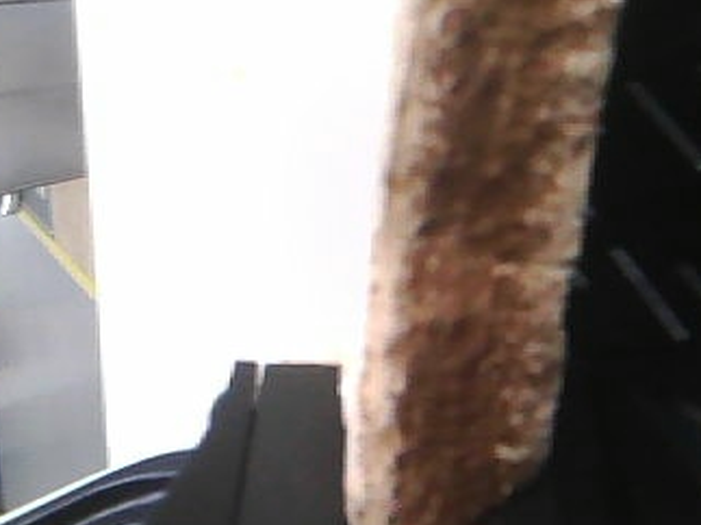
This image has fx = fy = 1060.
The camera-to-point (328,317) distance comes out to 19 centimeters.
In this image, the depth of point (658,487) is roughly 9 centimeters.
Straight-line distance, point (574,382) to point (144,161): 37 centimeters.
